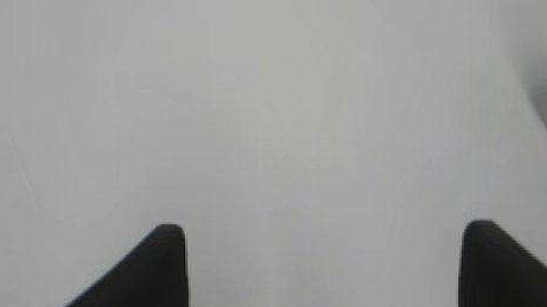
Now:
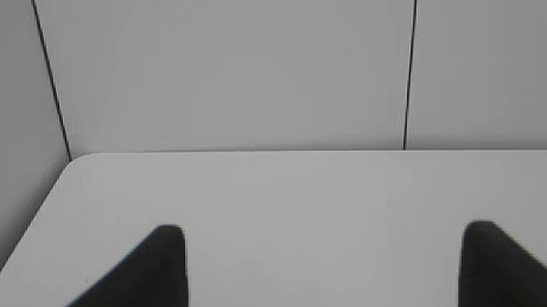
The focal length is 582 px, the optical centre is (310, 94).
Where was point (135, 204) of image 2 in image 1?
out of view
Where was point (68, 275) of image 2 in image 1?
[11, 28]
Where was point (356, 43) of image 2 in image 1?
out of view
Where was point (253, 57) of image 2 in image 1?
out of view
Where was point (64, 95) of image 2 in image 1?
out of view
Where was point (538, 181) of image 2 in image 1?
out of view
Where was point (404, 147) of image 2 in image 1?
out of view
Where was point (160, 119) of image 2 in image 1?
out of view
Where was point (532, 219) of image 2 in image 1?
out of view
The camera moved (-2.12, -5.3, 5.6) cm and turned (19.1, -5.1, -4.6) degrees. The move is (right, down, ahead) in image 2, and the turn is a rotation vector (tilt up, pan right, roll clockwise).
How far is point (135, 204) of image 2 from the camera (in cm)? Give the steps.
Match in image 1: out of view, so can't triangulate
Estimated depth ≈ 61.3 cm
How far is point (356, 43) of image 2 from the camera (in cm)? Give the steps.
Match in image 1: out of view, so can't triangulate
Estimated depth ≈ 63.2 cm
